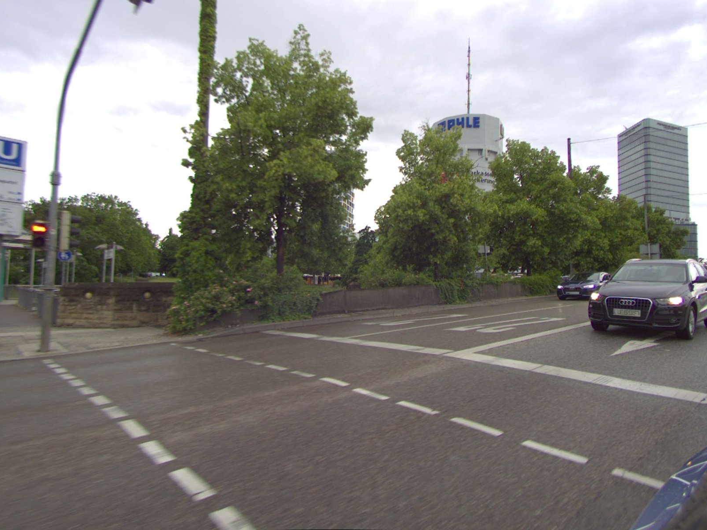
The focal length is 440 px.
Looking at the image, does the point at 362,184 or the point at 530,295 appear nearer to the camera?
the point at 362,184

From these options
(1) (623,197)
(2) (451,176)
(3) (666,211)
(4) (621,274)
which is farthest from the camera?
(3) (666,211)

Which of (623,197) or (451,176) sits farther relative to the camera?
(623,197)

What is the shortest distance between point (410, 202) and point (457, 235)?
3.04m

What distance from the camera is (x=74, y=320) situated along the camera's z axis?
47.0 feet

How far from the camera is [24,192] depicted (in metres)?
10.1

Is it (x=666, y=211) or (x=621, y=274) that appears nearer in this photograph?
(x=621, y=274)

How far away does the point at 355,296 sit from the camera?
15.6 m

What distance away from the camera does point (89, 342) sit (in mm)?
10572

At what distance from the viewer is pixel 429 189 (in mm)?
18868

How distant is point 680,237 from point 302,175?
198 ft

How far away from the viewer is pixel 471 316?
14.1 metres

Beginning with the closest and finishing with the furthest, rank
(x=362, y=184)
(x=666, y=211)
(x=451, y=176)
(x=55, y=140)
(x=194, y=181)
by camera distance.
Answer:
(x=55, y=140) → (x=194, y=181) → (x=362, y=184) → (x=451, y=176) → (x=666, y=211)

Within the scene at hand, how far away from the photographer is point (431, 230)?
18.9 meters

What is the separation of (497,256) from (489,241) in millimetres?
4782

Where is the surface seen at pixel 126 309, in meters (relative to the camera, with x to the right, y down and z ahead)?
(-7.73, 1.48, 14.61)

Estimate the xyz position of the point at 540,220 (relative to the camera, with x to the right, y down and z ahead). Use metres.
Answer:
(10.76, -2.51, 25.89)

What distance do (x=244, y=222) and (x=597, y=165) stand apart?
105 feet

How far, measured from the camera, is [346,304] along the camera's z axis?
50.1ft

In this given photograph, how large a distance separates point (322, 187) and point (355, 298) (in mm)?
3931

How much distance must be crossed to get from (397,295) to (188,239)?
807 cm

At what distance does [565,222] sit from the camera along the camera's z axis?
26.4m

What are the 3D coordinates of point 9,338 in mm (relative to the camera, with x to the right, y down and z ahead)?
(-9032, 1865, 11098)
